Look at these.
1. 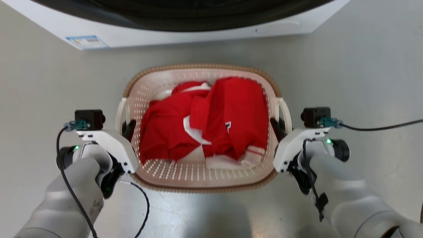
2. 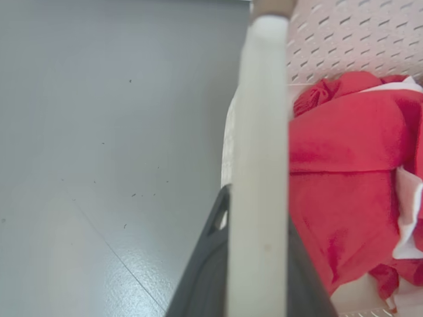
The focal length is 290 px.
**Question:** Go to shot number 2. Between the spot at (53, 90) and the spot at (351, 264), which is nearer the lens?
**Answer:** spot at (351, 264)

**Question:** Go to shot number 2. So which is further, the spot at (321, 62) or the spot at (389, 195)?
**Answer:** spot at (321, 62)

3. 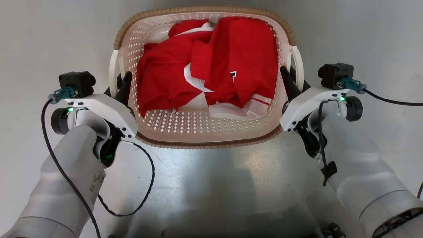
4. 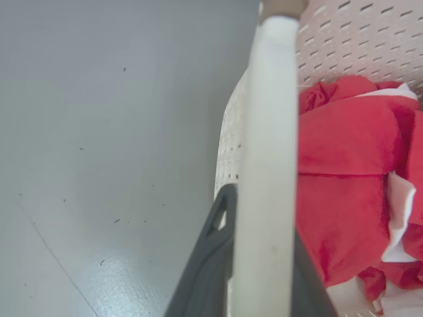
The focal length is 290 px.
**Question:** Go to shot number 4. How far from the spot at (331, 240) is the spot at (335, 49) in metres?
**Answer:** 0.11

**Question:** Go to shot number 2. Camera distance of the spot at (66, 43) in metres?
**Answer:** 0.23

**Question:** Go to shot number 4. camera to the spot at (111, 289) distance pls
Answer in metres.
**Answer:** 0.22

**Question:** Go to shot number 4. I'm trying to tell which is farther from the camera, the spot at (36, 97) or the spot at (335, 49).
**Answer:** spot at (36, 97)

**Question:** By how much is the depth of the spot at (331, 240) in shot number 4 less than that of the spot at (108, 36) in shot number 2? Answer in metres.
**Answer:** 0.09

